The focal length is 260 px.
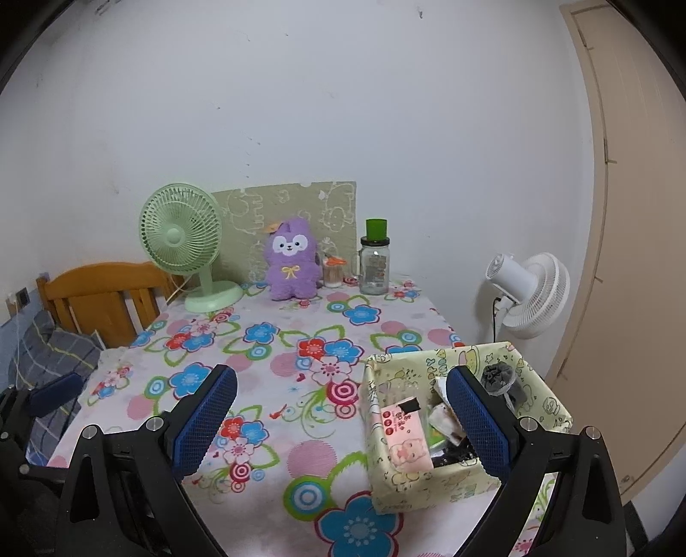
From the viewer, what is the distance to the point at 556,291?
1.849ft

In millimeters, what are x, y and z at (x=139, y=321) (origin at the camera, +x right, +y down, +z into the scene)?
(-754, 103, 778)

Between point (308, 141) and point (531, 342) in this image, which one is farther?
point (531, 342)

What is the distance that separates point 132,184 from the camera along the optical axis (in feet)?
2.010

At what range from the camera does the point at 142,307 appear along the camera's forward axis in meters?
0.755

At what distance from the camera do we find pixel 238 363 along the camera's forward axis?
0.434 m

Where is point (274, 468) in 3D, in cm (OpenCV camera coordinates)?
(-7.8, 20.5, 25.4)

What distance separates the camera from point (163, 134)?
0.569 m

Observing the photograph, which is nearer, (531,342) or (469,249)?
(469,249)

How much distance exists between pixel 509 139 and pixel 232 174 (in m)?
0.908

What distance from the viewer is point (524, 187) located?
0.723m

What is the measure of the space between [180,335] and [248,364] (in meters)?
0.219

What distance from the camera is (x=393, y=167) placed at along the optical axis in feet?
2.272

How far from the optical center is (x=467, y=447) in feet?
0.746

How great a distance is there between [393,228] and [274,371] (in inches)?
21.54

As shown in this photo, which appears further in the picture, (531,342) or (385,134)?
(531,342)

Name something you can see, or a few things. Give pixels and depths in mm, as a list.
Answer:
- white fan (528, 294): 664 mm

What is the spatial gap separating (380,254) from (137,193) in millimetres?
799
